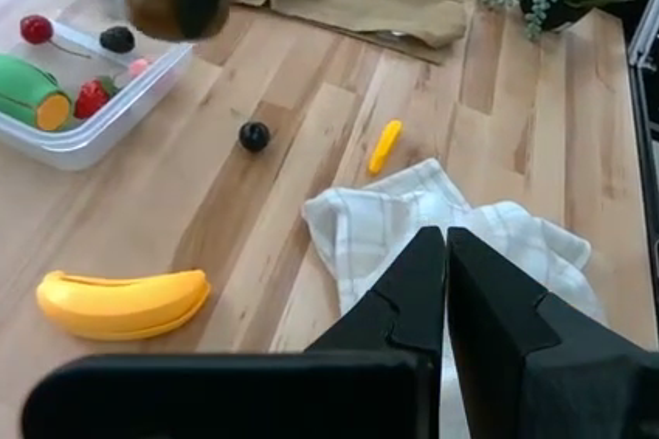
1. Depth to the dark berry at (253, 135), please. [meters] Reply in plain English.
The camera is separated from the dark berry at (253, 135) by 0.411 m.
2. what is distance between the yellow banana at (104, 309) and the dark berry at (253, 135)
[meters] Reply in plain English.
Measured in 3D, the distance from the yellow banana at (104, 309) to the dark berry at (253, 135) is 0.168 m.
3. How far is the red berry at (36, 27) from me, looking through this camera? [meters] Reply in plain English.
Looking through the camera, the red berry at (36, 27) is about 0.408 m away.
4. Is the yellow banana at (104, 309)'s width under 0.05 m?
yes
